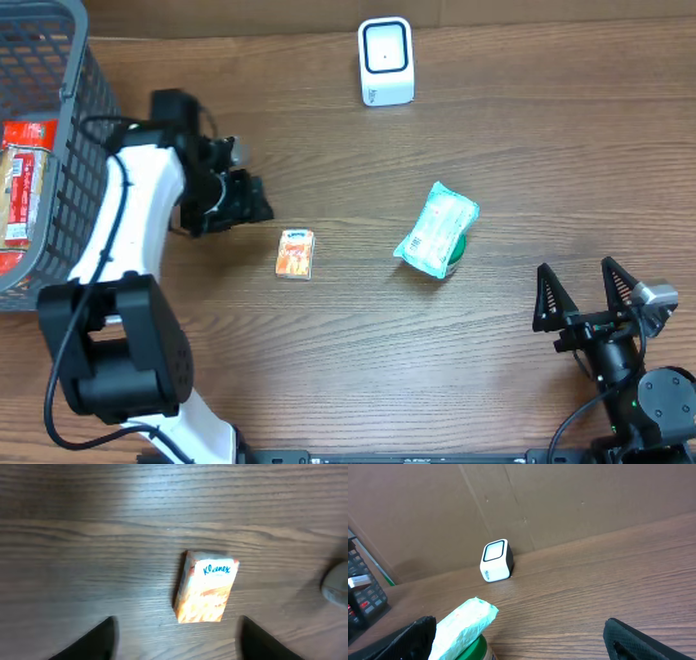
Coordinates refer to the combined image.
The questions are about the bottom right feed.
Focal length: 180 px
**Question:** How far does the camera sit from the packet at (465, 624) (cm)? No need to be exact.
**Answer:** 23 centimeters

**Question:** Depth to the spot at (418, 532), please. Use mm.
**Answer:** 739 millimeters

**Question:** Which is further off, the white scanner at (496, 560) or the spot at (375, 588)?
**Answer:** the spot at (375, 588)

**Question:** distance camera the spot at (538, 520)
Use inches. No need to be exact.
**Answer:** 23 inches

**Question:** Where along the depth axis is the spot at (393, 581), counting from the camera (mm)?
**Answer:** 943 millimeters

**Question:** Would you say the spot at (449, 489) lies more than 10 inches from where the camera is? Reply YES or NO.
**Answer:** YES

